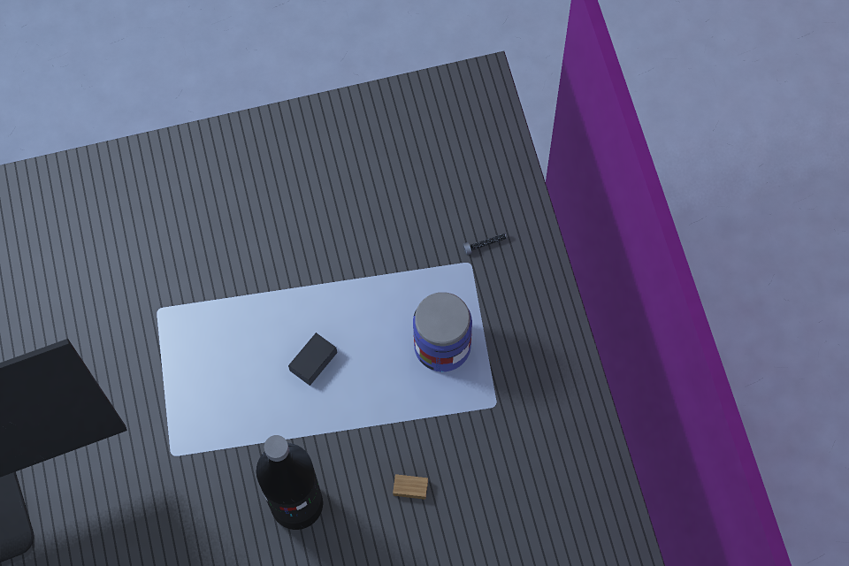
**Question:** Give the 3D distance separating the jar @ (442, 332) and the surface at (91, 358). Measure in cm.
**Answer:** 54

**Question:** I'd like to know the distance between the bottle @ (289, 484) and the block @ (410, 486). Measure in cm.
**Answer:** 25

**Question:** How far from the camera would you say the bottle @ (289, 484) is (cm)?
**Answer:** 203

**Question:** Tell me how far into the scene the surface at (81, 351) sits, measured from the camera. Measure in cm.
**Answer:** 232

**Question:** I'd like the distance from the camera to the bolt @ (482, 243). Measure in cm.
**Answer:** 237

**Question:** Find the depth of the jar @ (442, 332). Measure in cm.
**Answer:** 220

